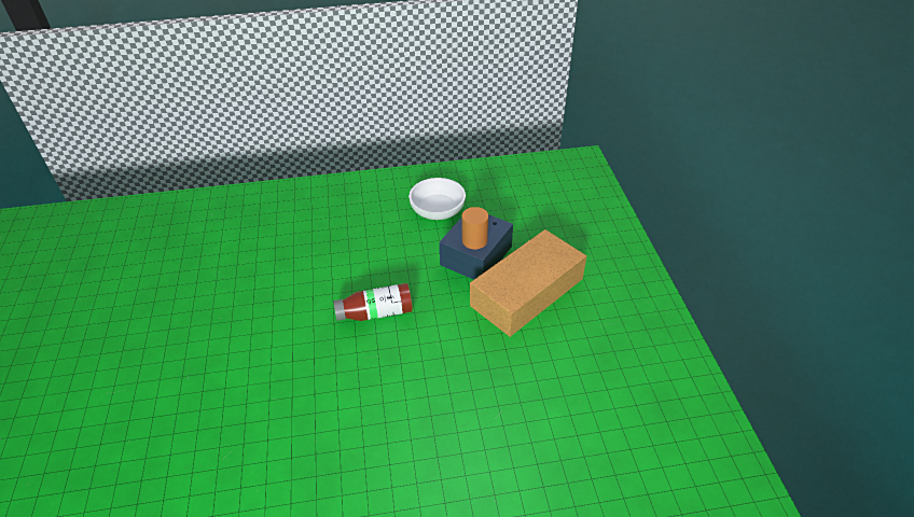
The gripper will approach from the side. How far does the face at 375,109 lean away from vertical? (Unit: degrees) 0°.
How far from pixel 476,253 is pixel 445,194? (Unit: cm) 20.9 cm.
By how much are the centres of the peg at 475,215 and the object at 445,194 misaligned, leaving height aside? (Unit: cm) 15.0 cm.
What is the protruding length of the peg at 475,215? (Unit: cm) 5.1 cm.
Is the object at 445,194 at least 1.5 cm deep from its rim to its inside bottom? Yes.
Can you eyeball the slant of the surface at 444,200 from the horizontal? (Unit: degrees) 1°.
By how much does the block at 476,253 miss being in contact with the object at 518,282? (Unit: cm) 1.9 cm.
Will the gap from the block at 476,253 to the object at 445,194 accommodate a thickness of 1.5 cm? Yes.
